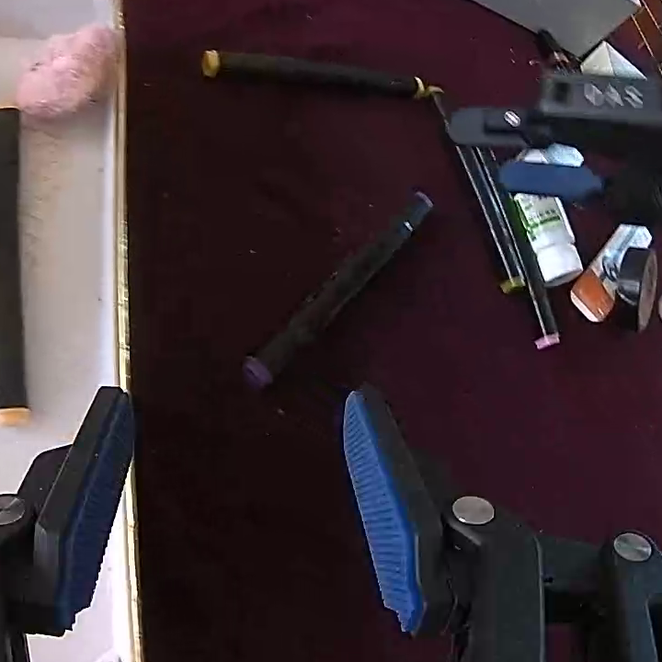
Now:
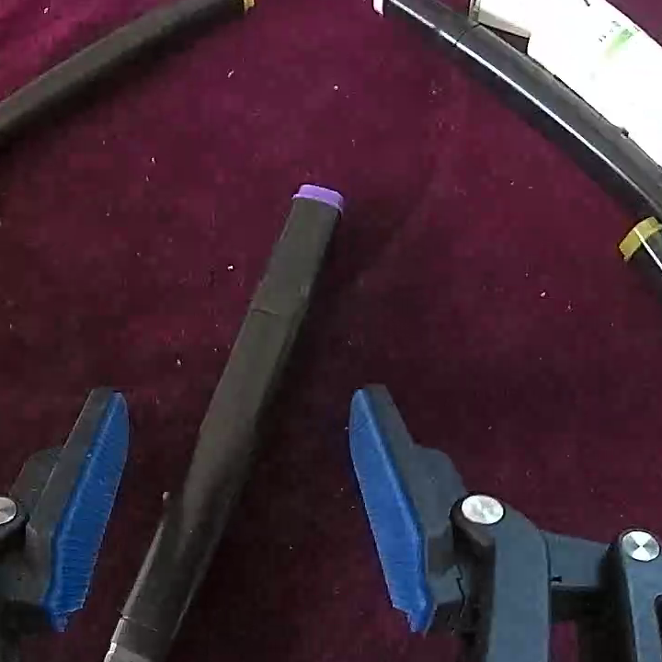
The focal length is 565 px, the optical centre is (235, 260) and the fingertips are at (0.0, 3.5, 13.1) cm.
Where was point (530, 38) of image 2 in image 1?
[522, 198]
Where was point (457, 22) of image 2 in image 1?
[499, 171]
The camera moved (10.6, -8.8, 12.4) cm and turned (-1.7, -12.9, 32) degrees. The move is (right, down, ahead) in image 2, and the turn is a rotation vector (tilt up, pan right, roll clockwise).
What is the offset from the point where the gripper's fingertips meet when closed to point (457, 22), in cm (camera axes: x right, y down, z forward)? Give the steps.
In image 1: (499, 171)
Lens distortion: too large to triangulate
Depth ≈ 15.5 cm
Right of the camera ≈ 6.9 cm
Down from the camera ≈ -7.4 cm
From the fingertips = (right, down, depth) - fingertips = (6.9, -7.4, 15.5) - (0.0, 3.5, 13.1) = (6.9, -10.9, 2.4) cm
If I closed now, would that point be between the fingertips? no
